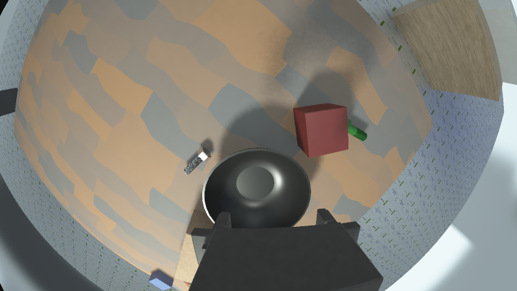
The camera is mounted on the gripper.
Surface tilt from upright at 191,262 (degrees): 90°
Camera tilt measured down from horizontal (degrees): 73°
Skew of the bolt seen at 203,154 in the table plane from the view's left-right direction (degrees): 41°
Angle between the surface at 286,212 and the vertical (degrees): 30°
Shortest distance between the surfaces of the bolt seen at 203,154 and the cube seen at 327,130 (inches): 5 inches
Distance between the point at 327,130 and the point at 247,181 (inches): 6 inches
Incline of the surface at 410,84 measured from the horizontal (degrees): 0°
